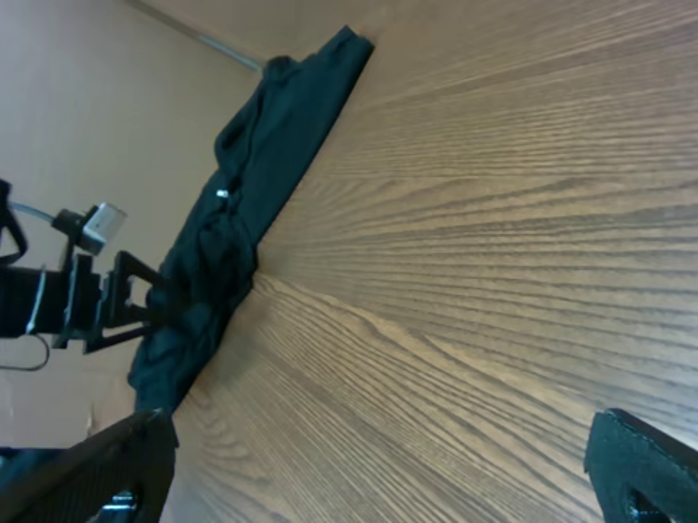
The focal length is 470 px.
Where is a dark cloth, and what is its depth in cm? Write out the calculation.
Pixel: (271, 140)
Edges: (135, 404), (314, 55)
Span in pixels = sqrt((314 - 135)^2 + (404 - 55)^2) = 392 px
True span ≈ 56.6 cm
Depth = focal length * true span / span in pixels = 470 * 56.6 / 392 = 67.9 cm
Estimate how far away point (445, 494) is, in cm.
26.7
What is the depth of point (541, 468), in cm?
23.3
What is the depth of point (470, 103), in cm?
38.6
